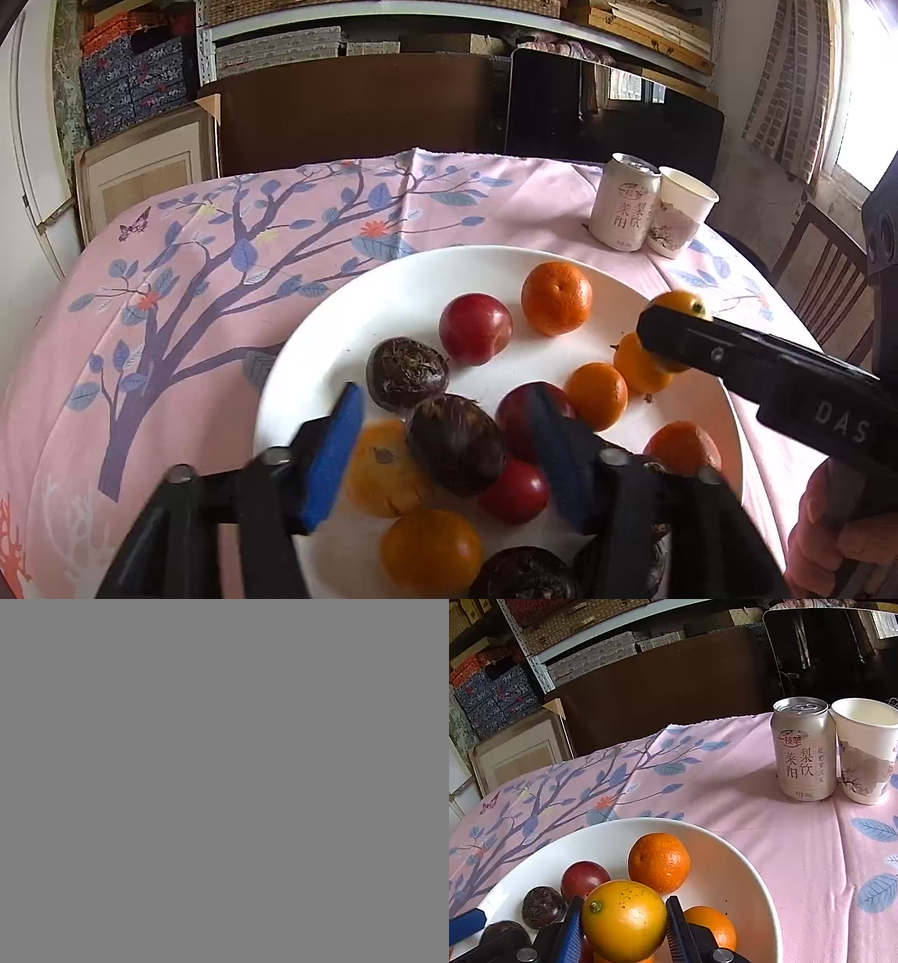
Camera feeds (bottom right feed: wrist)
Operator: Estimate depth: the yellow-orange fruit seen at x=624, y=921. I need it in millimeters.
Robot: 89 millimeters.
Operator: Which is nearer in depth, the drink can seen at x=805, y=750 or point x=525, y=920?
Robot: Point x=525, y=920.
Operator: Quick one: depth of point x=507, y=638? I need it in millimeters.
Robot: 1306 millimeters.
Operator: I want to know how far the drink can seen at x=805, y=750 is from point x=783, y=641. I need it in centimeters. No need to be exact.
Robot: 75 centimeters.
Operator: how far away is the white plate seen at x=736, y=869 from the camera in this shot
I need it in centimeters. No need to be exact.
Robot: 17 centimeters.
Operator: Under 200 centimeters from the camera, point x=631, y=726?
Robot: Yes.
